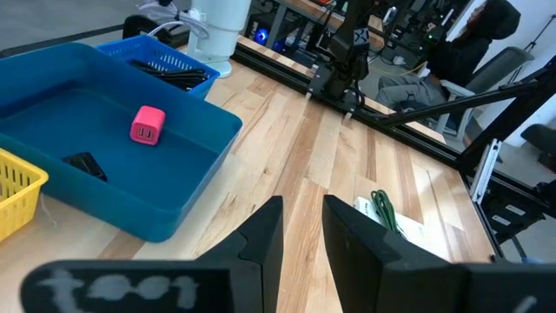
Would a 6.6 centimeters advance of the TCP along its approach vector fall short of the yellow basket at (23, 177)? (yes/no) Yes
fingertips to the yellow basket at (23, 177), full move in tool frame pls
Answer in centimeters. You'd move 22.7 centimeters left, 4.0 centimeters down and 11.9 centimeters forward.
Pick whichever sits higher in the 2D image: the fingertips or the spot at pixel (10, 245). In the 2D image, the fingertips appear higher than the spot at pixel (10, 245).
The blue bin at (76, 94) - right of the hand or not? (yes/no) No
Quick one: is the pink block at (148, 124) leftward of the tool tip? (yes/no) Yes
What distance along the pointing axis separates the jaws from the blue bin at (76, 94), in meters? Still 0.299 meters.
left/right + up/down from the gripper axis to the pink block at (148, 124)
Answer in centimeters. In the gripper's own frame, pointing the fingers straight at the pink block at (148, 124) calls for a shift of 17.7 centimeters left and 2.4 centimeters down.
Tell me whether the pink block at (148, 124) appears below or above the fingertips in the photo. In the photo, the pink block at (148, 124) is above the fingertips.
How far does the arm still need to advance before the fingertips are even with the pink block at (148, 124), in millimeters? 249 millimeters forward.
